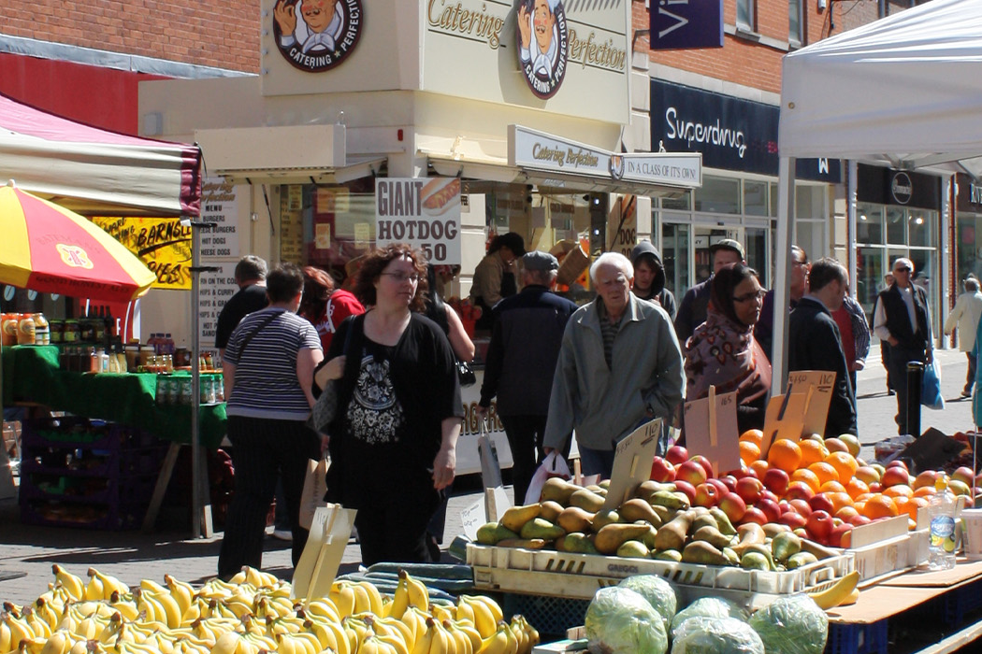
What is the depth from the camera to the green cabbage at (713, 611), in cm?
351.6
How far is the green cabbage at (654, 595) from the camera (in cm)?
360.2
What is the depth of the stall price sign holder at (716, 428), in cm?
495.3
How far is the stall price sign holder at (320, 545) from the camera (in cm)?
380.9
